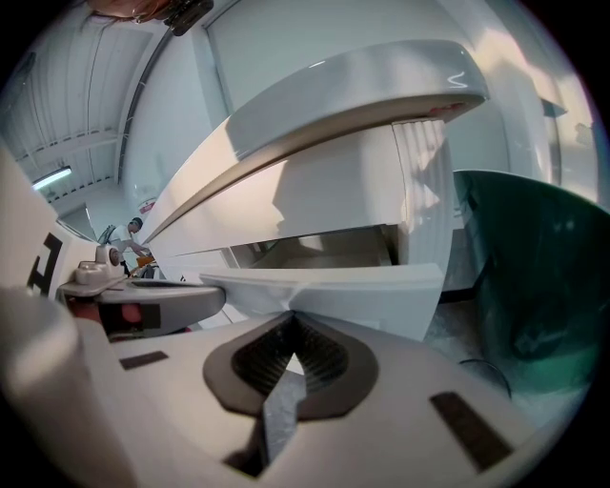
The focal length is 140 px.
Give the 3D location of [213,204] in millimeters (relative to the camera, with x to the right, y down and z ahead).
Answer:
(-137, -59, 199)

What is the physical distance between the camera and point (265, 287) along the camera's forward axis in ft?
0.366

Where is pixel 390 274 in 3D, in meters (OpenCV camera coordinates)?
(0.057, 0.021, 0.083)

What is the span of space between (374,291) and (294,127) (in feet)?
0.406

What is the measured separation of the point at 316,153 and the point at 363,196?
0.060 metres

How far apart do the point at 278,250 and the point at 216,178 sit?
236 mm

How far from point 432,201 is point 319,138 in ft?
0.383

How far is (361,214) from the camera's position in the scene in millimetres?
136

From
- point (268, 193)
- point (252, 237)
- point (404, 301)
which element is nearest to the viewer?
point (404, 301)

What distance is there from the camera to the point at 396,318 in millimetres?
81

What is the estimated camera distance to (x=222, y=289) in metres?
0.129

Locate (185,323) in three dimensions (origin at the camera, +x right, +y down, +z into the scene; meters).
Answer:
(-0.097, 0.067, 0.091)

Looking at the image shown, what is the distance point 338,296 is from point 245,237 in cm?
16.3

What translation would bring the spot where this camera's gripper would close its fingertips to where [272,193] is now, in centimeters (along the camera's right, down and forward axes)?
(-2.7, -10.9, 5.1)

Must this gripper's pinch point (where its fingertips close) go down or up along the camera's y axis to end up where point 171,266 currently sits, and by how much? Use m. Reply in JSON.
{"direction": "down", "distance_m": 0.035}

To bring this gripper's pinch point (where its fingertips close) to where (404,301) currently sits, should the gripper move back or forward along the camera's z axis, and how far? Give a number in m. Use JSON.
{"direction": "back", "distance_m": 0.031}

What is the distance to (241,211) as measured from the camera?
185mm

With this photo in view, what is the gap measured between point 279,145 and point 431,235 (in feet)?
0.544

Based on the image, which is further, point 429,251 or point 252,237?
point 252,237

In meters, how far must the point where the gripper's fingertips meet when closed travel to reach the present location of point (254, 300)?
0.038

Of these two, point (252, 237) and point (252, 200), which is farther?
point (252, 237)

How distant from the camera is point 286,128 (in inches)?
3.52

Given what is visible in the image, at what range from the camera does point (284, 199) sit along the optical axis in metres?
0.156

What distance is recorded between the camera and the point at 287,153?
0.127 m

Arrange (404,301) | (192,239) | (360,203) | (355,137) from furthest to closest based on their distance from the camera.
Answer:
(192,239) → (360,203) → (355,137) → (404,301)

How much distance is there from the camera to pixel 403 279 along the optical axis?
7.6 cm

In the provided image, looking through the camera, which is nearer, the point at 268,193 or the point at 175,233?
the point at 268,193
